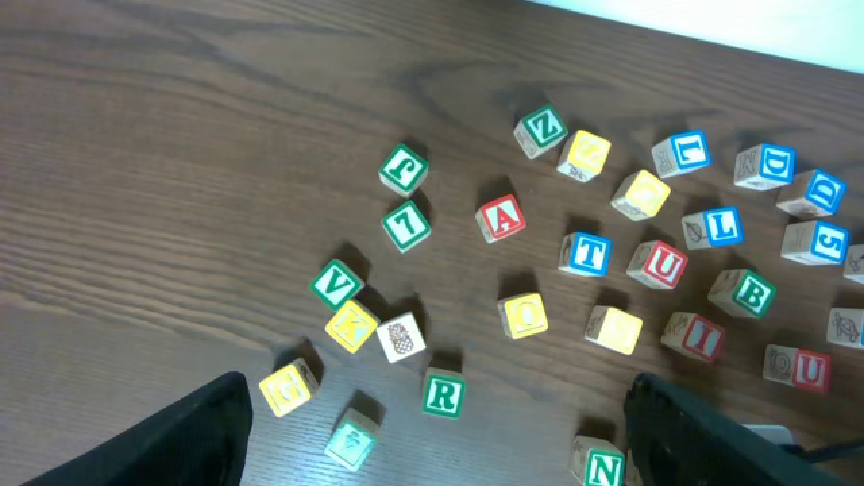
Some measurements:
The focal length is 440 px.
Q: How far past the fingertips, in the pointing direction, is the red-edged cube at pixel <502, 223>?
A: ~253 millimeters
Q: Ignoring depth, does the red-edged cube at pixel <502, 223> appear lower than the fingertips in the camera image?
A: No
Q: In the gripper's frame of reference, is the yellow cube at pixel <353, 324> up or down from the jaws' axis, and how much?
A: Down 132 millimeters
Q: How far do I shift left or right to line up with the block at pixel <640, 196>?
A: Right 170 millimeters
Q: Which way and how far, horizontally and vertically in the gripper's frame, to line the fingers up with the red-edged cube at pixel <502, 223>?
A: Right 55 millimeters, down 68 millimeters
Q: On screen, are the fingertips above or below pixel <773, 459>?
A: Above
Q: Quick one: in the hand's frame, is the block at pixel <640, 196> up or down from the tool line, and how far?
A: Down 52 millimeters
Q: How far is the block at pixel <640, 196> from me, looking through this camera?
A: ~361 millimeters
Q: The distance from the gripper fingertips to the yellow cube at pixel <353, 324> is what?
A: ~252 millimeters
